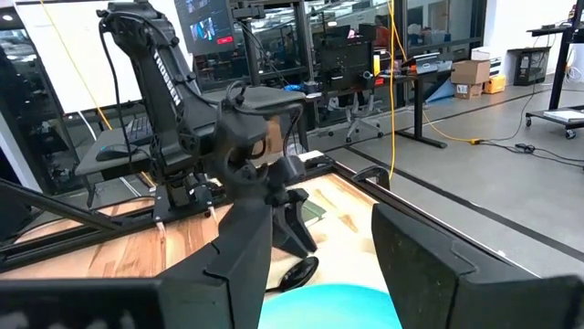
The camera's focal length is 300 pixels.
- the spoon seen at 298,274 along-axis distance ahead of gripper: 234 millimeters.
- lateral and vertical gripper move to the spoon seen at 298,274: 11 millimeters to the left, 229 millimeters down.
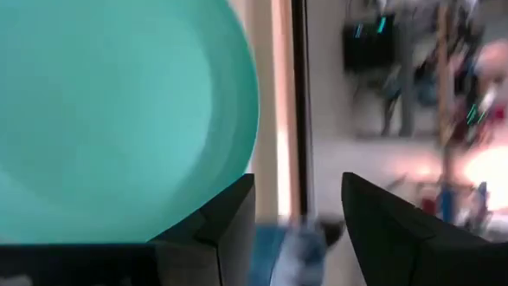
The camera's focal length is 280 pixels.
- the plate seen at 126,93 along-axis distance ahead of gripper: 123 millimeters.
- lateral and vertical gripper move to the plate seen at 126,93: 129 millimeters to the left, 9 millimeters up.
